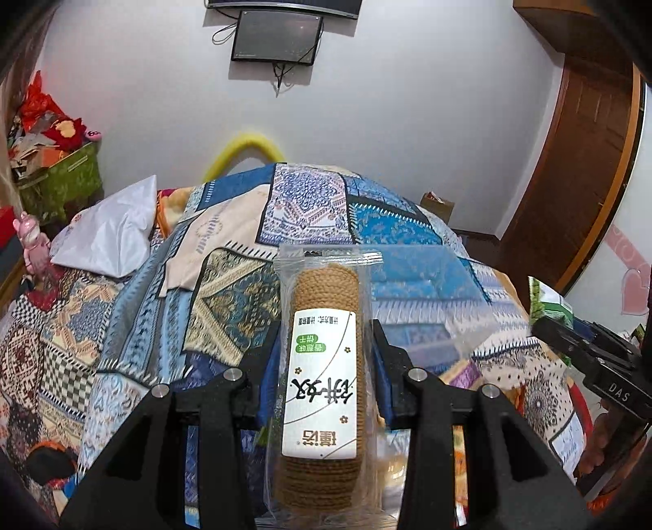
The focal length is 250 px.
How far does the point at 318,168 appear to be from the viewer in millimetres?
646

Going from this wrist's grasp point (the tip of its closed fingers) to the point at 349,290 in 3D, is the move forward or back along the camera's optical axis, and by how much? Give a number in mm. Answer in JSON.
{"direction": "back", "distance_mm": 22}

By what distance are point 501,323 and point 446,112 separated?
1.390 m

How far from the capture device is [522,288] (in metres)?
1.627

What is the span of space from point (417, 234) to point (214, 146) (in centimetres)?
114.7

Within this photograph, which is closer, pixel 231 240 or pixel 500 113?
pixel 231 240

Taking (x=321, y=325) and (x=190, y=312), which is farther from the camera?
(x=190, y=312)

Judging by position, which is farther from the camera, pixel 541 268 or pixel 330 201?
pixel 541 268

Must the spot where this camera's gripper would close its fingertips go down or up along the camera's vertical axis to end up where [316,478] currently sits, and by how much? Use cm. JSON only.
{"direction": "down", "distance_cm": 3.8}

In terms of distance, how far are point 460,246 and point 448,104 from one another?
1137mm

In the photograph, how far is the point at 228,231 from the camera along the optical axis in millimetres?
410

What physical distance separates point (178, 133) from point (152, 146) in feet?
0.583

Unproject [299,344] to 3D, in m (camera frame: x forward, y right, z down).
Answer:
(0.092, -0.010, 0.031)

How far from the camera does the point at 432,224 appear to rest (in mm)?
592

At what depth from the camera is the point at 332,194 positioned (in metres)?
0.522

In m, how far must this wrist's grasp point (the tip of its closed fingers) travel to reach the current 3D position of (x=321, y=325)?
0.037

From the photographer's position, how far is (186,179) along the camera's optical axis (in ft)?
3.966

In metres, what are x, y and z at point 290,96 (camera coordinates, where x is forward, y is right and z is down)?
(1.052, -0.183, -0.836)

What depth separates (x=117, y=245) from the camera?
52.3 cm

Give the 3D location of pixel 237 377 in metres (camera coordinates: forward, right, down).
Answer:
(0.074, -0.030, 0.038)

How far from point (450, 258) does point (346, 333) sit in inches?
12.28

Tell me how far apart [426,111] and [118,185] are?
1913 mm

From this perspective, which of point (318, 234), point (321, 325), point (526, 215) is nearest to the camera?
point (321, 325)

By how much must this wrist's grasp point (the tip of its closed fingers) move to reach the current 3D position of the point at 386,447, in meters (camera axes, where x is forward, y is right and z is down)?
(0.046, 0.054, 0.131)

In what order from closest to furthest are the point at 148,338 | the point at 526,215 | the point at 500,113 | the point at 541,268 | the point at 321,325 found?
the point at 321,325 < the point at 148,338 < the point at 500,113 < the point at 541,268 < the point at 526,215

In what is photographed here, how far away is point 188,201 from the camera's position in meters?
0.586

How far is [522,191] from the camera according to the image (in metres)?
1.592
